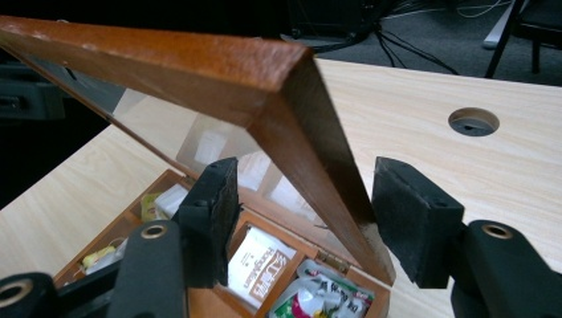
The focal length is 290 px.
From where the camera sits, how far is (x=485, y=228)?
0.211ft

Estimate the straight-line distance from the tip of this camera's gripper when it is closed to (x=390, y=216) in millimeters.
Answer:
37

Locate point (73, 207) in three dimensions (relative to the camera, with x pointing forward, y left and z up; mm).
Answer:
(408, 295, -70)

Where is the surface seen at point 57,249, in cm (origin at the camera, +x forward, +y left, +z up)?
(36.1, 28.1, -11.5)

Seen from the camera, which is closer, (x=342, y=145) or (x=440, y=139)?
(x=342, y=145)

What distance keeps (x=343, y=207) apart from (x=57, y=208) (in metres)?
0.479

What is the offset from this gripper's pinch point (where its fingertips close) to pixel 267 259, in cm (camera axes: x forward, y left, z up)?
(12.6, 2.0, -7.6)

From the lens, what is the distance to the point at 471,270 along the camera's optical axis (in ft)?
0.205

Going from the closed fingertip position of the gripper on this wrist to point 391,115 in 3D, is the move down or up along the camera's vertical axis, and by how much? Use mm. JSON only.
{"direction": "up", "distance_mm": 61}

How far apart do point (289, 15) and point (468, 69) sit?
0.979 metres

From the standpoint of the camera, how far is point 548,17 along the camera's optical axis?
761mm

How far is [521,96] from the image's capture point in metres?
0.334

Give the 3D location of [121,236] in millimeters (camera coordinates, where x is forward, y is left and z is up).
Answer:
(301, 167, -82)

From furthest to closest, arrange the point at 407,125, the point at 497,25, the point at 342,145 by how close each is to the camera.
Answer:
the point at 497,25 → the point at 407,125 → the point at 342,145

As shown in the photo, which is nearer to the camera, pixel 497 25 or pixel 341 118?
pixel 341 118

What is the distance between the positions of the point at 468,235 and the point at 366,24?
1752 mm

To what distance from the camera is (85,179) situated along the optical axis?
0.445 metres

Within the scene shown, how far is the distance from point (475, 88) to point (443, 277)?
37.4cm

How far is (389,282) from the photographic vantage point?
193 millimetres

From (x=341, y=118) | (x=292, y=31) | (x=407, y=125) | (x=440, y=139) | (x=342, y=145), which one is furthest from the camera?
(x=292, y=31)

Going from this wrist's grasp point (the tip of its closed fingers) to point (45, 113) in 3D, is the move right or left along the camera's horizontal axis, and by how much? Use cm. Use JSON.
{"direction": "left", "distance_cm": 16.2}

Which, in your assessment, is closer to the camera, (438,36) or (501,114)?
(501,114)

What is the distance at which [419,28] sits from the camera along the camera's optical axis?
1622 millimetres

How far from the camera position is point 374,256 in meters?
0.134

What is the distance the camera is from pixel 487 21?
1.489 metres

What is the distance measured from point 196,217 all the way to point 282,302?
167 mm

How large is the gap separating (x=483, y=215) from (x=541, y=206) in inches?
1.84
